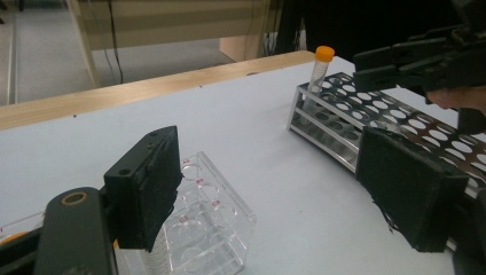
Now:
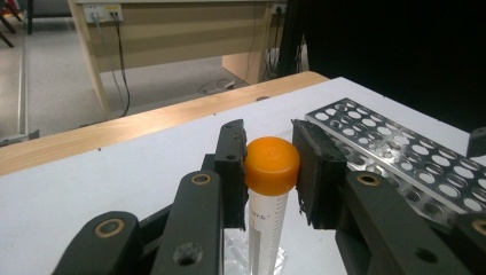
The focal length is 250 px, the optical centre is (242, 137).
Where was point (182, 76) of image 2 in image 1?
[178, 58]
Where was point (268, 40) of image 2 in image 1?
[267, 24]
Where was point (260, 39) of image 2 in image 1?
[259, 22]
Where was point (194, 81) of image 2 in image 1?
[190, 64]
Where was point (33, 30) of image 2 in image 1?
[25, 7]
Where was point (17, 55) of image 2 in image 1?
[8, 32]
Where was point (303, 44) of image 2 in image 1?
[302, 28]
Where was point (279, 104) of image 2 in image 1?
[269, 79]
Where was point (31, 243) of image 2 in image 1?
out of view
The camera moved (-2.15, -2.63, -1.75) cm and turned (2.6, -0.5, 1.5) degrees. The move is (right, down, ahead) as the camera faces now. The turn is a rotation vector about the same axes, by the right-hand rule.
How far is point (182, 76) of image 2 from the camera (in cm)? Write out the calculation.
Match in image 1: (178, 58)
Lens distortion: small
With the camera's turn undone = (178, 58) rotated by (-2.6, 0.5, -1.5) degrees = (179, 72)
Parallax in y = 72 - 76 = -4 px, too small to triangulate
Depth ≈ 220.8 cm
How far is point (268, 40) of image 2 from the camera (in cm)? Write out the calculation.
Match in image 1: (267, 24)
Lens distortion: small
With the camera's turn undone = (267, 24) rotated by (-2.6, 0.5, -1.5) degrees = (266, 37)
Parallax in y = 37 - 40 = -3 px, too small to triangulate
Depth ≈ 183.0 cm
